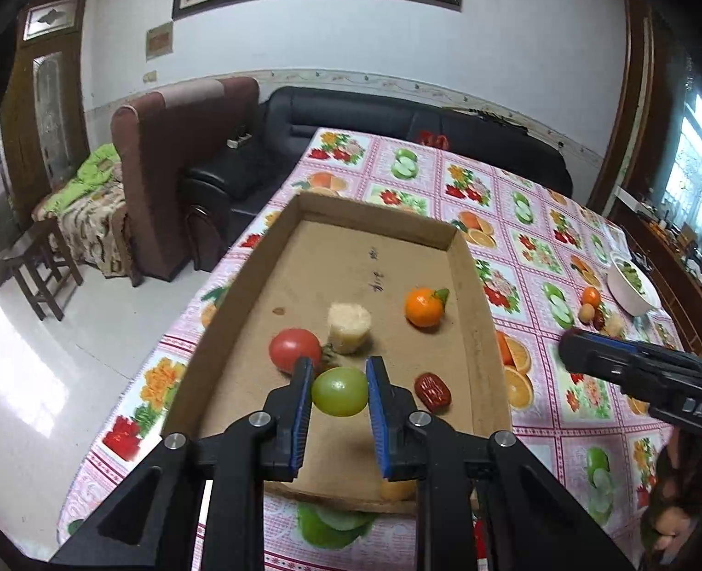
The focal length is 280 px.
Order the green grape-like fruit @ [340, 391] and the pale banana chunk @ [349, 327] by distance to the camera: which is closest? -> the green grape-like fruit
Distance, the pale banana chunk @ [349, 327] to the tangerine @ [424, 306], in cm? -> 7.3 centimeters
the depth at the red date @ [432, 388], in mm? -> 186 millimeters
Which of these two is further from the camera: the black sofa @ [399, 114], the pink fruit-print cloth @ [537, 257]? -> the black sofa
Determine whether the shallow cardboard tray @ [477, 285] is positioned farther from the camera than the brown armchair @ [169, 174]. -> no
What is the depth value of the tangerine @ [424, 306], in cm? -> 23.1 centimeters
